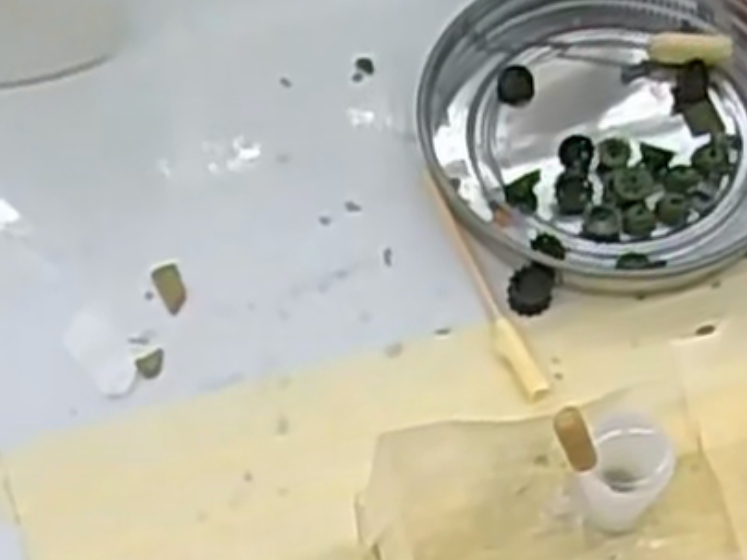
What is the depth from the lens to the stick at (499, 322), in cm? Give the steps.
Edge pixels: (423, 178), (544, 396)
Real span across the line of sight ~ 4.9 cm
Apparent span = sqrt((544 - 423)**2 + (396 - 178)**2) = 249 px
Focal length ~ 1370 px
Depth = focal length * real span / apparent span = 1370 * 4.9 / 249 = 27.0 cm
